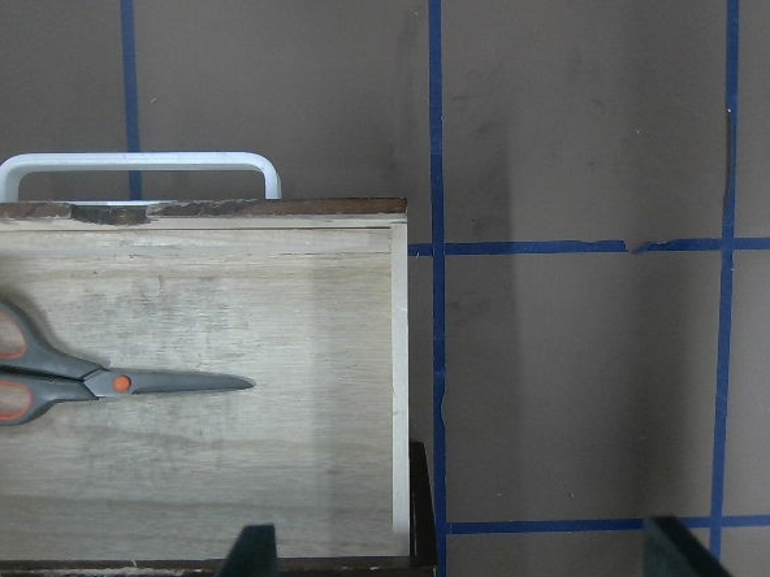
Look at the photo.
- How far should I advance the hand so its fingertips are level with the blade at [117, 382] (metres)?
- To be level with the blade at [117, 382], the gripper must still advance 0.221 metres.
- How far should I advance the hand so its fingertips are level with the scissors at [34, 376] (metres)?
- To be level with the scissors at [34, 376], the gripper must still advance 0.219 metres.
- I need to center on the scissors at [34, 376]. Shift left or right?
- From the hand's current position, the scissors at [34, 376] is to the left.
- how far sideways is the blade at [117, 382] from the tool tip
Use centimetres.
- To line the gripper up with the blade at [117, 382], it needs to move 19.8 centimetres left.
